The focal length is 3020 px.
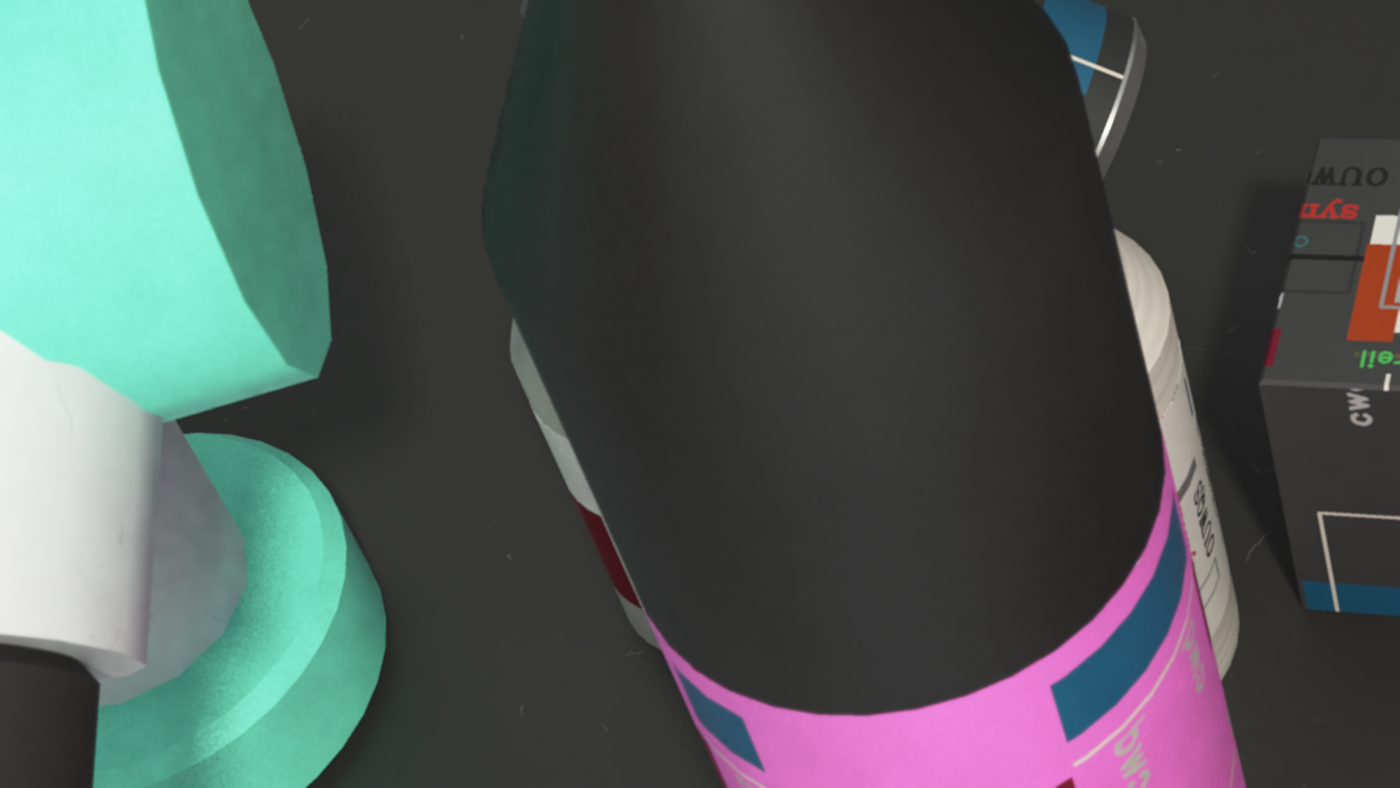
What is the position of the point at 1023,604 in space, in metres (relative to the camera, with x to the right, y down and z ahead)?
(0.048, 0.031, 0.445)

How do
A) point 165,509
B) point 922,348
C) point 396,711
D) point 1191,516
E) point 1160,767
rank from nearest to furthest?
point 922,348 → point 1160,767 → point 1191,516 → point 165,509 → point 396,711

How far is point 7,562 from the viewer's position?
0.426m

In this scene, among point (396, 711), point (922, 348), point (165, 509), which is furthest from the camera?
point (396, 711)

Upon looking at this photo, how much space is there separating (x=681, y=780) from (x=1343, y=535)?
0.151 meters

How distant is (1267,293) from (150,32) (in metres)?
0.352

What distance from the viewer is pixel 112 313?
432 mm

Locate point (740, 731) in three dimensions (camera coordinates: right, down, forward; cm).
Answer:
(0.6, 5.3, 47.6)

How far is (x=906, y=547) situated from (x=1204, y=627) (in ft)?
0.311

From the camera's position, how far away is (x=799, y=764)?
0.472 metres

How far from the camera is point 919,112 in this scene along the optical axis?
1.300ft

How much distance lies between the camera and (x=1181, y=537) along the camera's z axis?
484mm

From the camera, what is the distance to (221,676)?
0.663 meters

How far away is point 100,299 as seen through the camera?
0.430 metres

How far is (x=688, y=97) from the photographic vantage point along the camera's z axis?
39.0cm

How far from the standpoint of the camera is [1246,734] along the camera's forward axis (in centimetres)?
62.4

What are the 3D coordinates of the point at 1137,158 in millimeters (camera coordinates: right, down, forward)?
(108, -58, 747)

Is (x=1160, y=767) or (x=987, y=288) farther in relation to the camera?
(x=1160, y=767)

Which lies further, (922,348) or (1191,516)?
(1191,516)

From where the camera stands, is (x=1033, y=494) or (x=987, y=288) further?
(x=1033, y=494)

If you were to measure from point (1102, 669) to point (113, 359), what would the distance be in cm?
15.7

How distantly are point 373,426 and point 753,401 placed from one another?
1.182 feet

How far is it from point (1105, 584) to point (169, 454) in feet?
0.855
